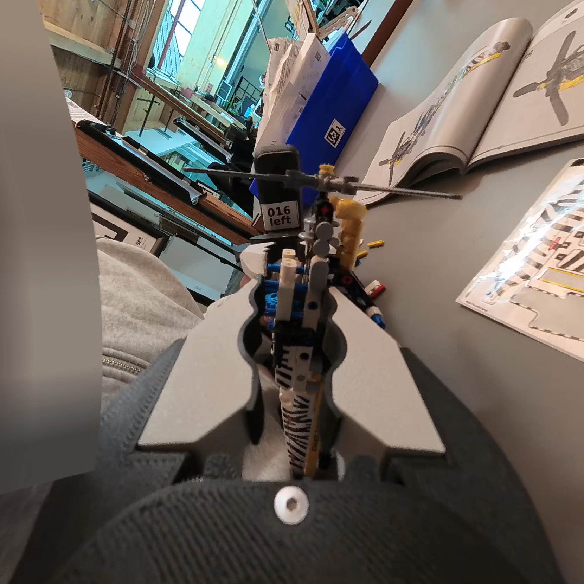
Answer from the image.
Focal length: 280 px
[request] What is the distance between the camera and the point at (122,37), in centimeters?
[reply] About 491.4 cm.
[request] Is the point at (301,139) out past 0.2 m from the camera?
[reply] Yes.
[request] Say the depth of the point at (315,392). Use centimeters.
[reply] About 15.2 cm.
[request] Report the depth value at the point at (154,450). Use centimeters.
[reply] About 6.1 cm.
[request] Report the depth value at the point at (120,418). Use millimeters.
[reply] About 67 mm.
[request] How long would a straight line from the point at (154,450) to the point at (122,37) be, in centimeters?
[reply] About 693.7 cm.
